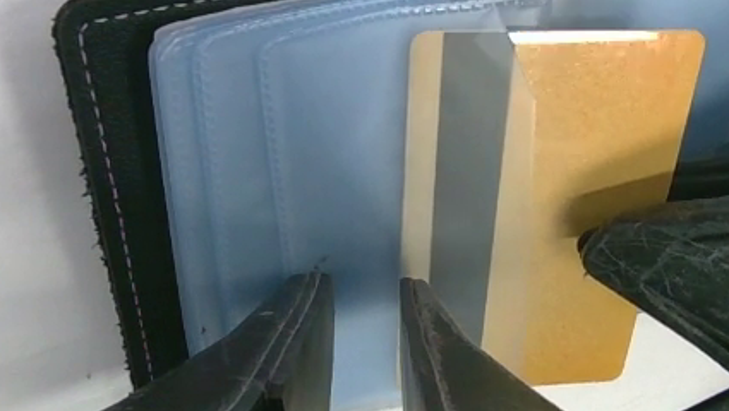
range to the spot at (x=524, y=105): 13.8 cm
the card holder located at (x=103, y=165) depth value: 12.3 cm
the gold card located at (x=584, y=201) distance from viewpoint: 15.0 cm
the spot at (x=587, y=189)–the spot at (x=474, y=72) distance: 3.5 cm
viewer distance to the spot at (x=587, y=189): 14.9 cm
camera depth of the blue pockets located at (x=319, y=165): 13.5 cm
